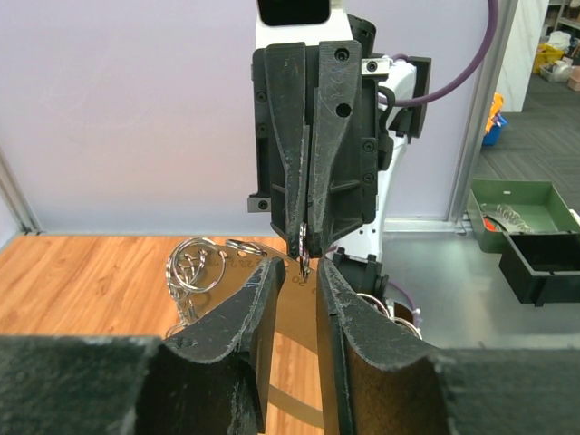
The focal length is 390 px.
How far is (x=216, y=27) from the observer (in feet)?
2.305

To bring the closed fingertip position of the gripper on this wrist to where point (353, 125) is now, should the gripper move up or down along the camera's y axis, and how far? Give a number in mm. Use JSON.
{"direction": "up", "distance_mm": 68}

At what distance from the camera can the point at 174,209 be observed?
0.928 metres

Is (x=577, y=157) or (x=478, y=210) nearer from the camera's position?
(x=478, y=210)

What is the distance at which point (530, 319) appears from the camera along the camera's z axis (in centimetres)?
65.0

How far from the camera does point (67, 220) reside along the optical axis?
962 mm

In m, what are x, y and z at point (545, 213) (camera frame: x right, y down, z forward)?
(0.585, -0.009, 0.879)

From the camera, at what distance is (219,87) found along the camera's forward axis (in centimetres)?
76.4

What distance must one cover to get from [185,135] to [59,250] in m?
0.378

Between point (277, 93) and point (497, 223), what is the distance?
806mm

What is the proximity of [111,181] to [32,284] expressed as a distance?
264 mm

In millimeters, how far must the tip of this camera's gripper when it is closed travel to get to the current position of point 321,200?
33

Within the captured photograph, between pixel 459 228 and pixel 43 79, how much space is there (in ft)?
3.008

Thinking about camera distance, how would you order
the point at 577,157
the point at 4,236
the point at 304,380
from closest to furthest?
the point at 304,380, the point at 4,236, the point at 577,157

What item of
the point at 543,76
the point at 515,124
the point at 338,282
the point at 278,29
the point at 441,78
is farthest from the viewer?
the point at 543,76

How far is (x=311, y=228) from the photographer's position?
15.8cm

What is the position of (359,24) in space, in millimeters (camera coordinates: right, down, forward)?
(49, -136, 276)

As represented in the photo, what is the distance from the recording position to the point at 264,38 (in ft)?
0.735

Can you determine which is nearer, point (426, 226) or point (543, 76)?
point (426, 226)

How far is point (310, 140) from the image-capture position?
19.0cm

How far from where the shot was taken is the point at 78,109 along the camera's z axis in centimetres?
80.5

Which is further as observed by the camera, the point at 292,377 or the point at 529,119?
the point at 529,119

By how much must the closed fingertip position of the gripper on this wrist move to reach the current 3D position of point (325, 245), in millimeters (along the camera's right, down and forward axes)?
(13, -7, 14)

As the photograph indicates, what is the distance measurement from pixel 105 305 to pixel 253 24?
22.55 inches

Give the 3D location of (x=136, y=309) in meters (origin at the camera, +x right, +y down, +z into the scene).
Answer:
(-0.278, 0.167, 0.712)

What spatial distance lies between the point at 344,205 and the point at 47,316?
0.697 m

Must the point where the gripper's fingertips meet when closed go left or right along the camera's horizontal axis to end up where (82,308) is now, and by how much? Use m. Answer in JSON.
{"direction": "left", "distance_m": 0.381}
